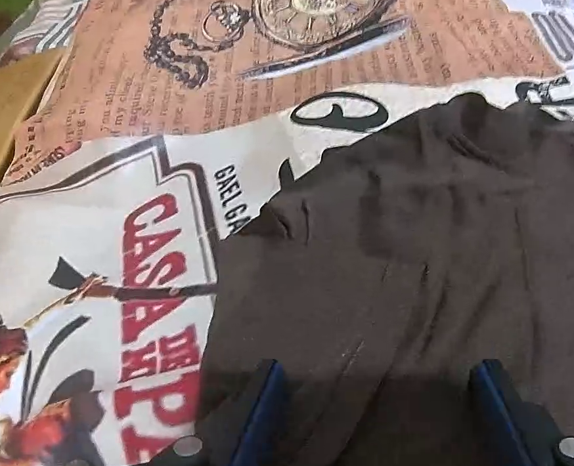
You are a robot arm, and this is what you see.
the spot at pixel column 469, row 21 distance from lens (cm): 25
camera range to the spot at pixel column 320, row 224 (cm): 16
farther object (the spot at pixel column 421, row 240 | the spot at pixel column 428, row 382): spot at pixel column 421, row 240
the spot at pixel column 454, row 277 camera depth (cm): 13
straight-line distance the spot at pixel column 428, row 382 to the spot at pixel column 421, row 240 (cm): 5
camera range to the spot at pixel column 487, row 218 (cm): 14
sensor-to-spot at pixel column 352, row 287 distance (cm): 14
